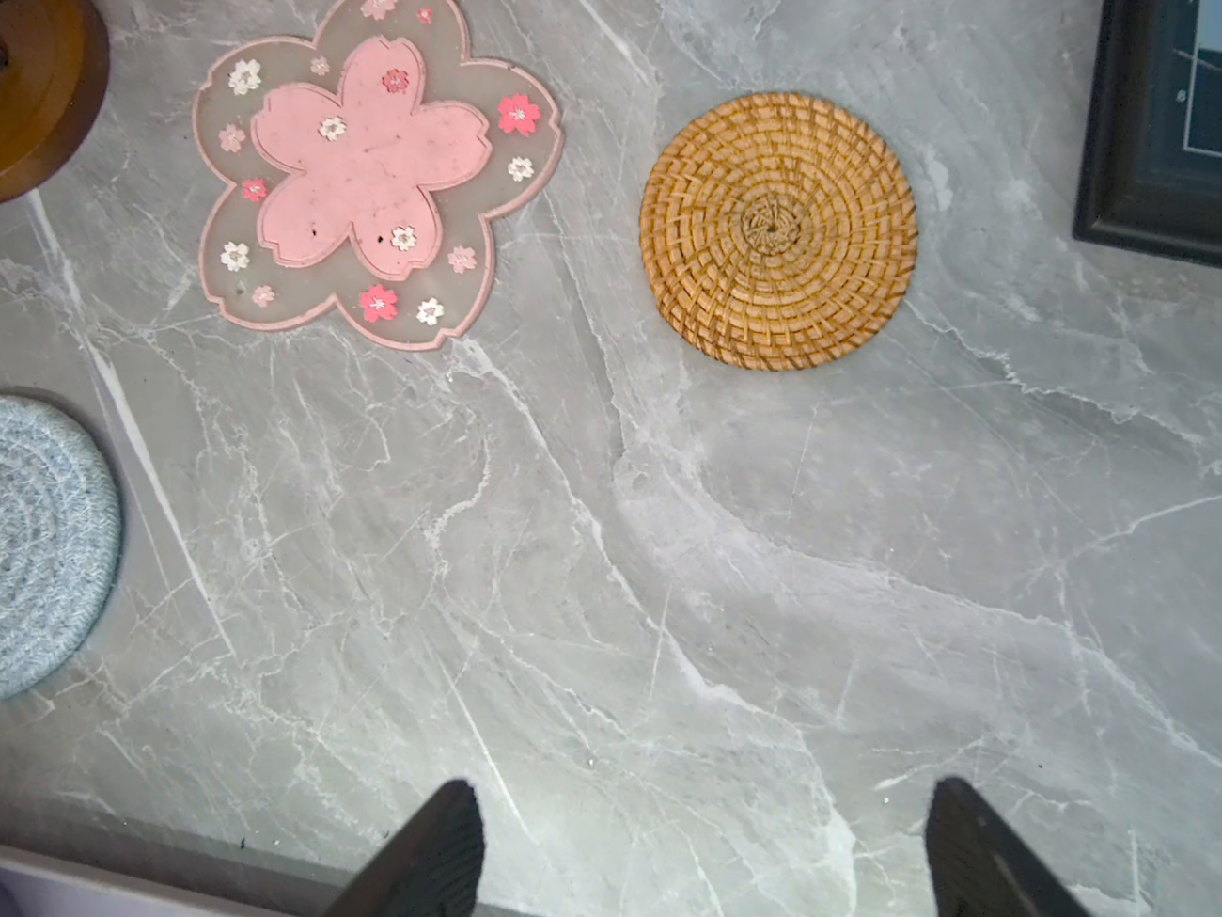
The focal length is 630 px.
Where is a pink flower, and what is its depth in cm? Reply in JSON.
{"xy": [407, 149], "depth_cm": 25.8}
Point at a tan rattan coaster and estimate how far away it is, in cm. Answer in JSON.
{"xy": [776, 199], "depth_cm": 24.6}
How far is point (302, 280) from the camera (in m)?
0.25
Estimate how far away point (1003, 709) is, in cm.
22.2
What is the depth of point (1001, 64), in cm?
25.7
